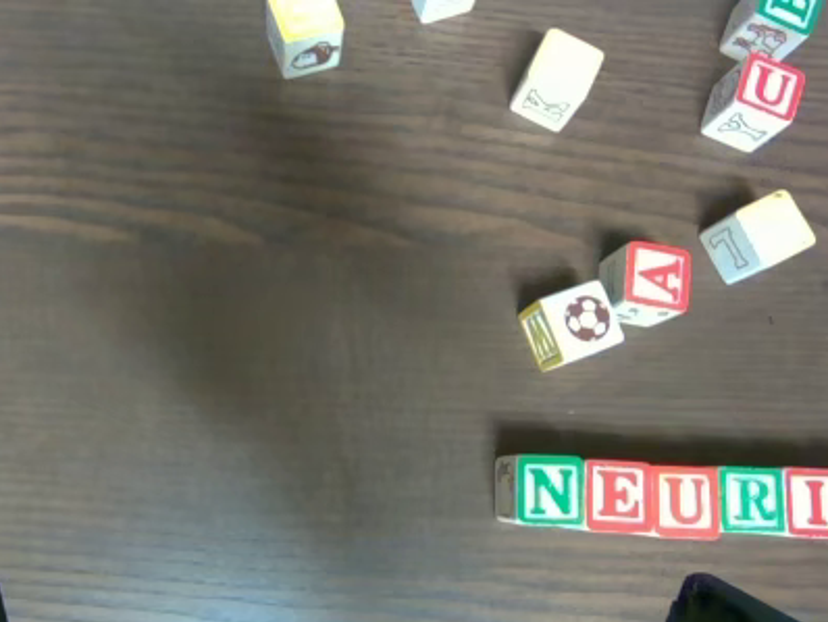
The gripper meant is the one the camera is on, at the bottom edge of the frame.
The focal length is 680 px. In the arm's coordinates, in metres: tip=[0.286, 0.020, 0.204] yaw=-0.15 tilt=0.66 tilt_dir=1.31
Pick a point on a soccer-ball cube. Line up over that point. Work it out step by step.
Soccer-ball cube: at (577, 325)
Where the gripper would land: (289, 543)
Error right in the picture ≈ 0.123 m
Error up in the picture ≈ 0.094 m
Picture right, in the arm's axes = (cos(yaw), sin(yaw)) = (cos(-0.15), sin(-0.15)) = (0.989, -0.149)
Picture up, in the arm's axes = (-sin(yaw), cos(yaw)) = (0.149, 0.989)
Move = error right * picture right + error up * picture up = 0.123 * (0.989, -0.149) + 0.094 * (0.149, 0.989) = (0.136, 0.075) m
Goal = tip + move = (0.286, 0.020) + (0.136, 0.075) = (0.422, 0.095) m
Length of the move = sqrt(0.136^2 + 0.075^2) = 0.155 m
Lined up before the move (within 0.02 m)? 0.155 >= 0.02, so no
